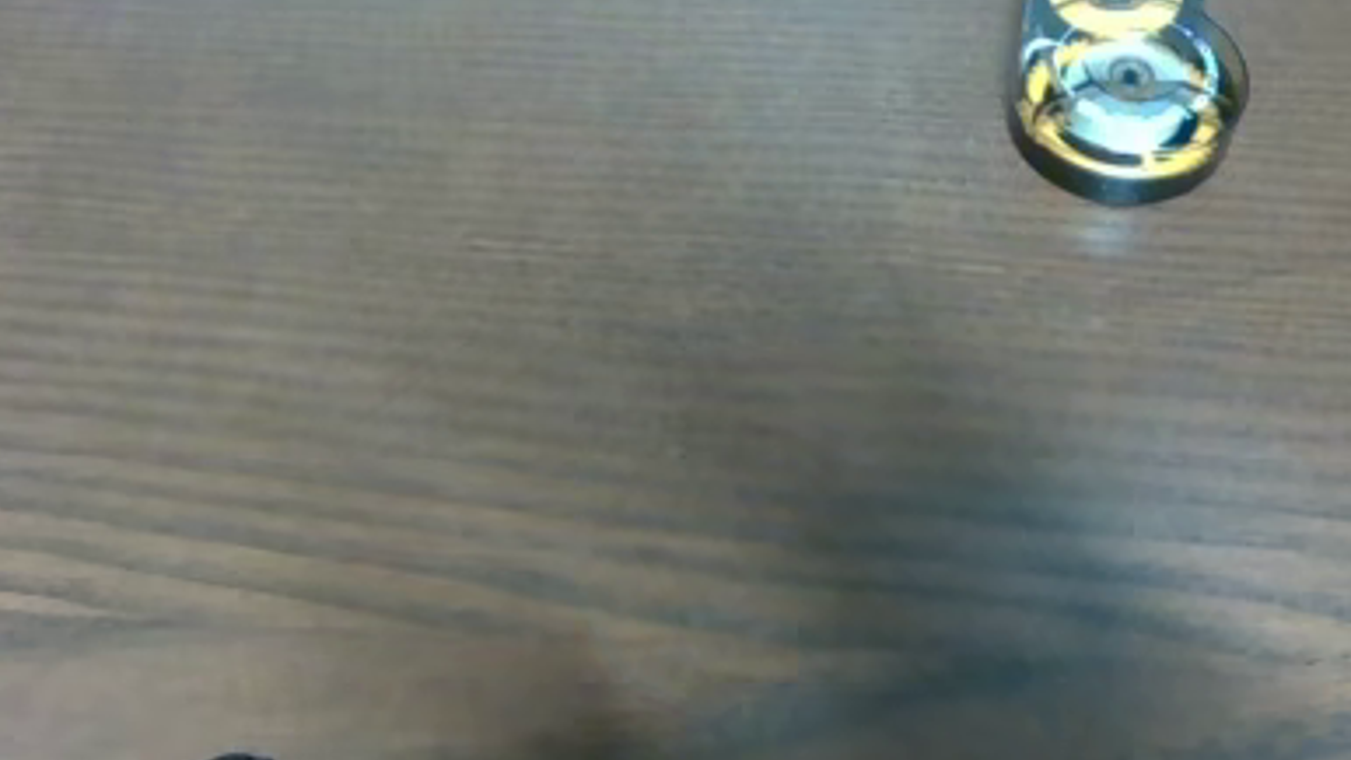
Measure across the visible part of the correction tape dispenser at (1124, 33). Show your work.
True span ≈ 4.4 cm
Edge pixels: (1024, 21), (1236, 48)
Apparent span = √((1236 - 1024)² + (48 - 21)²) = 214 px
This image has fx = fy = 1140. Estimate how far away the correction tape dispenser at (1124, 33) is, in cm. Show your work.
Distance = focal length · true span / apparent span = 1140 · 4.4 / 214 = 23.4 cm
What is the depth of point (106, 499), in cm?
20.2
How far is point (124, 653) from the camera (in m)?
0.188
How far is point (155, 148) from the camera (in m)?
0.243
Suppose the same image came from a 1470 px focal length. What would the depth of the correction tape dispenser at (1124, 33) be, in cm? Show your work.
Distance = focal length · true span / apparent span = 1470 · 4.4 / 214 = 30.2 cm
